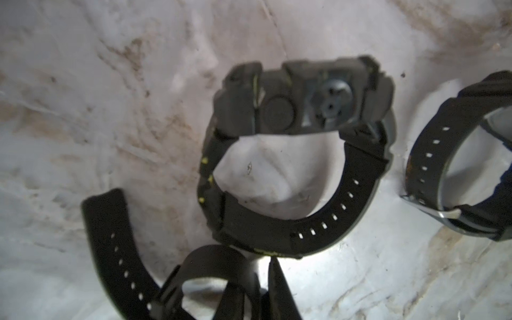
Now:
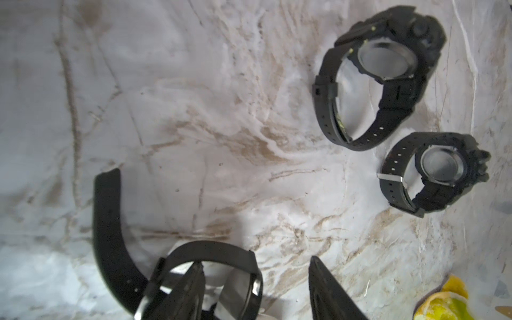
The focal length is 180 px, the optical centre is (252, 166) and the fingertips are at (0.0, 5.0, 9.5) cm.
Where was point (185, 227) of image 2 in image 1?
out of view
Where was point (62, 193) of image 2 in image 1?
out of view
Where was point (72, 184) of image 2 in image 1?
out of view
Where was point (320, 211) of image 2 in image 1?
[328, 296]
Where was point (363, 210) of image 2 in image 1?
[400, 251]
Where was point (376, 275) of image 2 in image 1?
[471, 299]
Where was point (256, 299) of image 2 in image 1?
out of view
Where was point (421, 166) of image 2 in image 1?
[494, 130]
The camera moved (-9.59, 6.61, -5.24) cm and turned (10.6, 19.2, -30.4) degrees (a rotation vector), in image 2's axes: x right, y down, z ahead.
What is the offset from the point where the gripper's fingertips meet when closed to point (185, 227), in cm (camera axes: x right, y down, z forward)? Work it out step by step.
Same point in image 1: out of view, so can't triangulate
Depth by eye ≈ 10.9 cm
Right of the camera ≈ -4.1 cm
Down from the camera ≈ 3.5 cm
From the fingertips = (right, down, depth) − fingertips = (-4.1, 3.5, 10.9) − (0.0, 5.0, 9.5) = (-4.1, -1.5, 1.4) cm
Between the fingers? no
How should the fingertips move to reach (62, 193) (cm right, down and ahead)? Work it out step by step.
Same point in image 1: out of view, so can't triangulate
Depth by eye ≈ 8.4 cm
Right of the camera = (x − centre x) × depth ÷ focal length = (62 − 252) × 8.4 ÷ 180 = -8.9 cm
Down from the camera = (y − centre y) × depth ÷ focal length = (193 − 166) × 8.4 ÷ 180 = 1.3 cm
From the fingertips = (right, down, depth) − fingertips = (-8.9, 1.3, 8.4) − (0.0, 5.0, 9.5) = (-8.9, -3.7, -1.1) cm
Between the fingers? no
